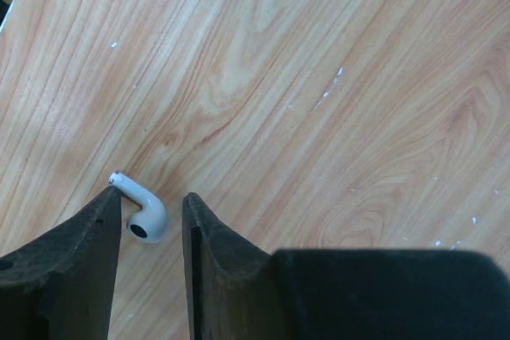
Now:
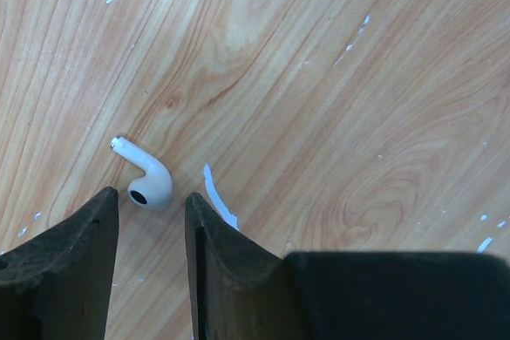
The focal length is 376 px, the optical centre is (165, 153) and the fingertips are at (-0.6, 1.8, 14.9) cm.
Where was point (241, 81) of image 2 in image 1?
[233, 121]
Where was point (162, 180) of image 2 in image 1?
[158, 214]
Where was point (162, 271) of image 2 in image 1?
[152, 306]
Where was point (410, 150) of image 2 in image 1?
[377, 184]
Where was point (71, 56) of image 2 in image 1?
[73, 94]
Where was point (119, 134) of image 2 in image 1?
[117, 170]
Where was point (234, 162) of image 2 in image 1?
[225, 196]
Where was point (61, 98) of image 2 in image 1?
[61, 134]
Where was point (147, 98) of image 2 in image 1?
[146, 136]
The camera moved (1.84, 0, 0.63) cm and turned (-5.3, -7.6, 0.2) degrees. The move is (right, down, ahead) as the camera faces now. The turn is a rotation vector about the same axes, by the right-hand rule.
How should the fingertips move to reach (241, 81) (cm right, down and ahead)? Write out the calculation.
Match in image 1: (233, 121)
Lens distortion: small
Without the rotation = (233, 121) rotated by (5.3, 7.6, -0.2) degrees = (287, 83)
Disparity in x = 287 - 241 = 46 px
Pixels from centre = 287 - 165 = 122 px
Depth = (focal length × move right - pixels from centre × move ahead) / disparity = (376 × 1.84 - 122 × 0.63) / 46 = (691.84 - 76.86) / 46 = 614.98 / 46 = 13.4 cm
Right of the camera = (x - centre x) × depth / focal length = (241 - 165) × 13.4 / 376 = 2.7 cm
Down from the camera = (y - centre y) × depth / focal length = (81 - 153) × 13.4 / 376 = -2.6 cm
From the fingertips = (right, down, depth) - fingertips = (2.7, -2.6, 13.4) - (-0.6, 1.8, 14.9) = (3.3, -4.4, -1.5) cm
Would the fingertips close on that exact spot? no
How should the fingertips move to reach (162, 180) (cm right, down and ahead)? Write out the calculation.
Match in image 1: (158, 214)
Lens distortion: small
Without the rotation = (158, 214) rotated by (5.3, 7.6, -0.2) degrees = (208, 179)
Disparity in x = 208 - 162 = 46 px
Pixels from centre = 208 - 165 = 43 px
Depth = (focal length × move right - pixels from centre × move ahead) / disparity = (376 × 1.84 - 43 × 0.63) / 46 = (691.84 - 27.09) / 46 = 664.75 / 46 = 14.5 cm
Right of the camera = (x - centre x) × depth / focal length = (162 - 165) × 14.5 / 376 = -0.1 cm
Down from the camera = (y - centre y) × depth / focal length = (180 - 153) × 14.5 / 376 = 1.0 cm
From the fingertips = (right, down, depth) - fingertips = (-0.1, 1.0, 14.5) - (-0.6, 1.8, 14.9) = (0.5, -0.8, -0.4) cm
Would the fingertips close on that exact spot? yes
